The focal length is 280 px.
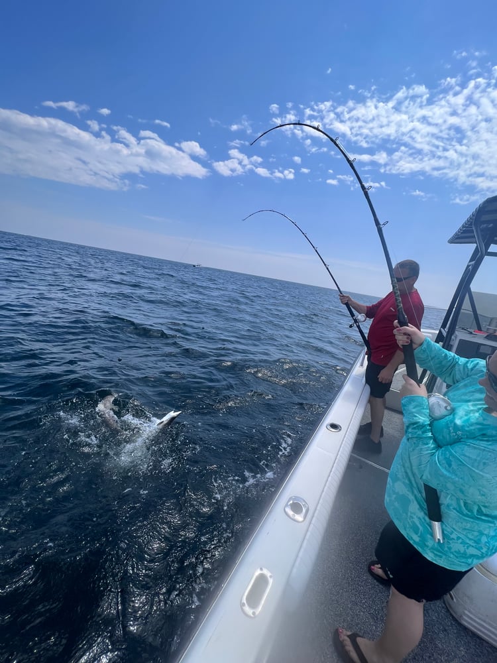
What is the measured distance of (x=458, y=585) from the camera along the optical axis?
1846 mm

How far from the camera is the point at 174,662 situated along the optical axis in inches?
41.3

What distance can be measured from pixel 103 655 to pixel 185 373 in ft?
15.2

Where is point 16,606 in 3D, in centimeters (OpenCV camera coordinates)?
(-176, 209, 210)

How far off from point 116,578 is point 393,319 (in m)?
3.65

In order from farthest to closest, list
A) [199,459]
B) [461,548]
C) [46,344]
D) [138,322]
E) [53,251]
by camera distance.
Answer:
[53,251], [138,322], [46,344], [199,459], [461,548]

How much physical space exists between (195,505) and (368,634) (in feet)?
6.22

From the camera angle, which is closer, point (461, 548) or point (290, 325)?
point (461, 548)

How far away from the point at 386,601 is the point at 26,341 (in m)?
8.52

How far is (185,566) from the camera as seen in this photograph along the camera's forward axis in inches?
98.7

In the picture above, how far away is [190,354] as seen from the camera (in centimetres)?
760

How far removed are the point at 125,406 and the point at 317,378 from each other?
4.58 meters

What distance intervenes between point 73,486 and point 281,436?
9.38 feet

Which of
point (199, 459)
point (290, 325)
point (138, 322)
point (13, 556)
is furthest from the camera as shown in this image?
point (290, 325)

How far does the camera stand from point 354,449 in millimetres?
3426

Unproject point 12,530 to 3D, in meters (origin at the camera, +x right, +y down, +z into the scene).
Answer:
(-2.21, 1.86, 2.59)

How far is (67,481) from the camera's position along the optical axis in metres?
3.15

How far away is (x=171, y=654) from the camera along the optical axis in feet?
6.38

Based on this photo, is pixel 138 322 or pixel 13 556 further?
pixel 138 322

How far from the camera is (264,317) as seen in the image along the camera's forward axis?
15.4 metres

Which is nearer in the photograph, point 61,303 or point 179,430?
point 179,430

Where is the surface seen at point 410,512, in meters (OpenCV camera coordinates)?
(0.76, 0.86, 1.30)

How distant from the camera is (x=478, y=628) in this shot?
1741 mm
